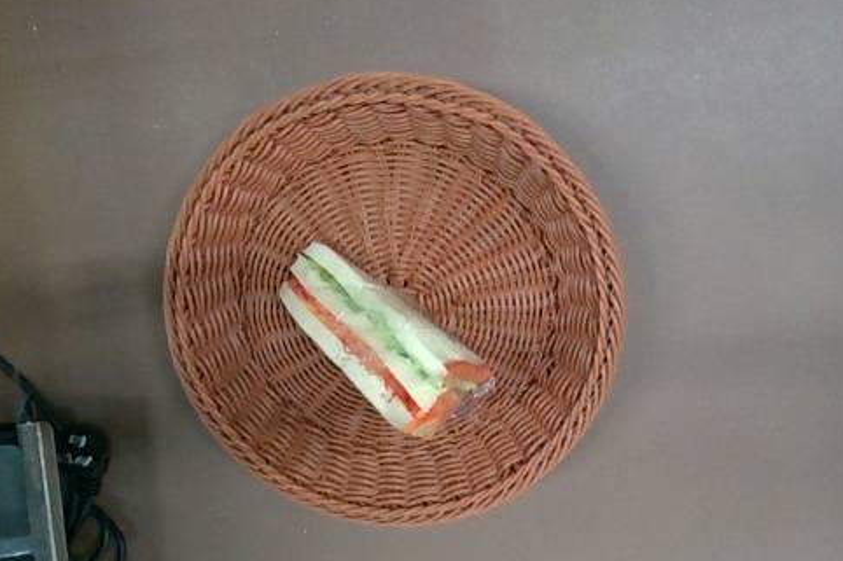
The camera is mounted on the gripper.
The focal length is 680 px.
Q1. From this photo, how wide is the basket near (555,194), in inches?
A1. 11.6 in.

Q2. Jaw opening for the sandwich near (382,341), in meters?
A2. 0.060 m.

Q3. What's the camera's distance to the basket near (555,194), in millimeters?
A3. 418 mm.

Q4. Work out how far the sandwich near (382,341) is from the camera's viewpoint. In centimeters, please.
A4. 39.8 cm.

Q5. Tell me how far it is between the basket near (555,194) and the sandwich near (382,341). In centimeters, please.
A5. 14.1 cm.

